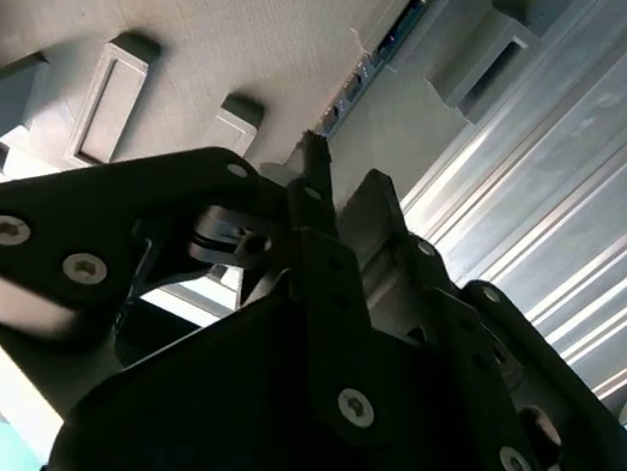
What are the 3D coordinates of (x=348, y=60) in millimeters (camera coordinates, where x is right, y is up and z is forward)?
(14, 68, 183)

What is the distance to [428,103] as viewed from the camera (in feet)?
0.629

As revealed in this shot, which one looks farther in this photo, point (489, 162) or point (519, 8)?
point (489, 162)

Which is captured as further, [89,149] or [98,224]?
[89,149]

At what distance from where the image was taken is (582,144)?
204mm

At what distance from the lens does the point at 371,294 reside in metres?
0.128

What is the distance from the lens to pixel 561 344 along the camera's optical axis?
0.273 m

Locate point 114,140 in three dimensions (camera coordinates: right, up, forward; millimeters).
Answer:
(-83, 40, 195)

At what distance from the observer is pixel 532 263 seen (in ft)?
0.793

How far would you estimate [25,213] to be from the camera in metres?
0.075

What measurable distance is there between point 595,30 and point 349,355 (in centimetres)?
17.4

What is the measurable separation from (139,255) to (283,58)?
124mm

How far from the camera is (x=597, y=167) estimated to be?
0.210m

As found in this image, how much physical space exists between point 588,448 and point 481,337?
0.088 feet

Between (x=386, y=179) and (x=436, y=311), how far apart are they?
0.065 m

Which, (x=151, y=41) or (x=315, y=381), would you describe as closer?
(x=315, y=381)

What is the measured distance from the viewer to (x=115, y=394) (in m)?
0.061

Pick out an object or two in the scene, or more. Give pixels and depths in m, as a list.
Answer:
- ram [387, 40]: 0.157 m
